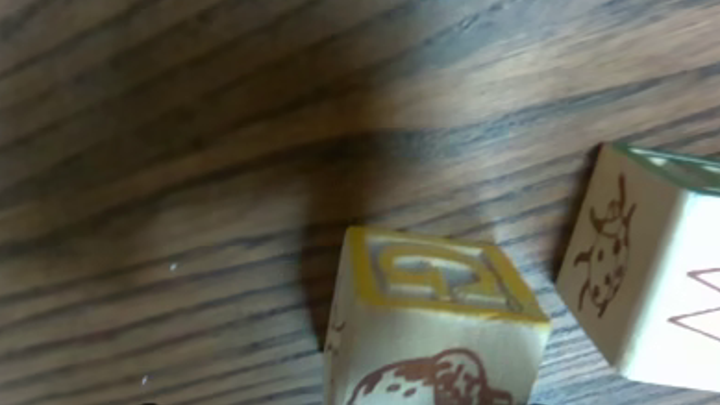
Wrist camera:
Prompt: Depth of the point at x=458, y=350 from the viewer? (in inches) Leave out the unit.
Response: 3.4

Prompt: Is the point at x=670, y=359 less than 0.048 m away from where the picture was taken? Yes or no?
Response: No.

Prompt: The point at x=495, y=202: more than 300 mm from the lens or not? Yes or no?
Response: No.

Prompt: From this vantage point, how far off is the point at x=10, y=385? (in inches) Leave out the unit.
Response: 4.8

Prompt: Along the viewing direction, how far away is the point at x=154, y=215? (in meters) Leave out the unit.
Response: 0.110

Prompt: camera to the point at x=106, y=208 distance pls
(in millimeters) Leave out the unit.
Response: 109

